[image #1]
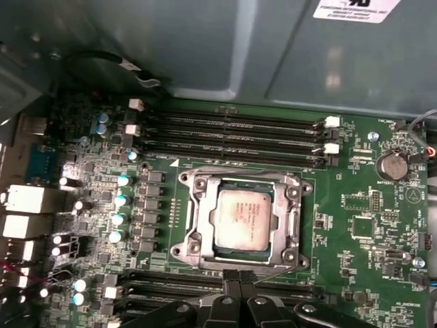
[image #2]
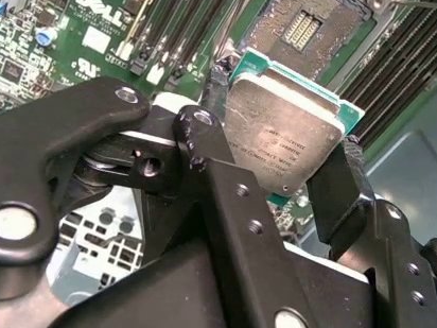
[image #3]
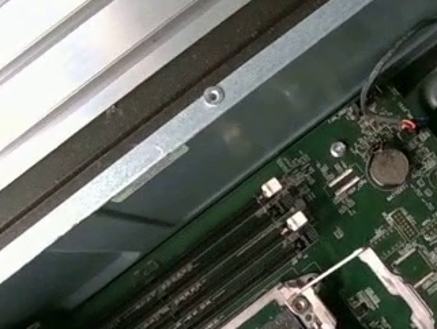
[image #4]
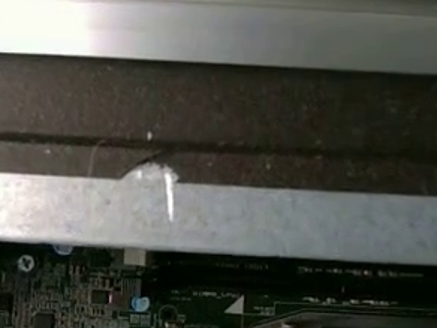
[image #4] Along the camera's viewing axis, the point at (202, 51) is 23.8 cm out.
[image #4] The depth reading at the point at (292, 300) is 20.7 cm.
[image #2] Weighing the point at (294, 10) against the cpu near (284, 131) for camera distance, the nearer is the cpu near (284, 131).
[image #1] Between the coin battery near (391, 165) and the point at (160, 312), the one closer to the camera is the point at (160, 312).
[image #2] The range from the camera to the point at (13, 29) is 24.1 cm.
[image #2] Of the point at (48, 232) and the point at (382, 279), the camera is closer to the point at (48, 232).
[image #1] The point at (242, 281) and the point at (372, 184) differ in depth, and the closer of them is the point at (242, 281).
